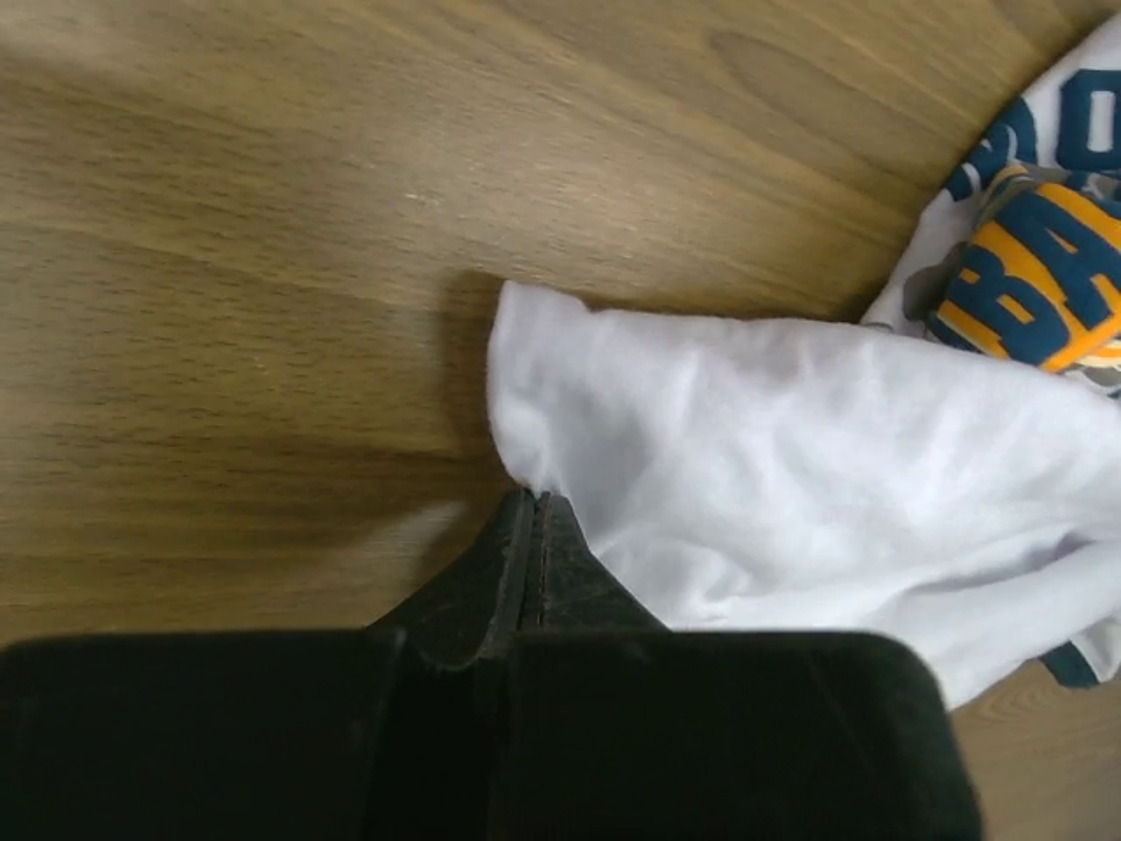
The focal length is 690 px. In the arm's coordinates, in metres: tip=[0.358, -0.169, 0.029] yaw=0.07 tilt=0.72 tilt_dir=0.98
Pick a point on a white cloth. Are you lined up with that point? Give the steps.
White cloth: at (764, 473)
Where the gripper would land if lowered vertically: (512, 482)
Error right in the image ~ 0.035 m
Error up in the image ~ 0.012 m
Image right, in the arm's axes = (cos(yaw), sin(yaw)) = (cos(0.07), sin(0.07)) = (0.998, 0.070)
Image up, in the arm's axes = (-sin(yaw), cos(yaw)) = (-0.070, 0.998)
Move = error right * image right + error up * image up = 0.035 * (0.998, 0.070) + 0.012 * (-0.070, 0.998) = (0.034, 0.014) m
Target = tip + move = (0.358, -0.169) + (0.034, 0.014) = (0.392, -0.155) m
Distance to move = sqrt(0.034**2 + 0.014**2) = 0.037 m
Lined up (within 0.02 m)? 0.037 >= 0.02, so no
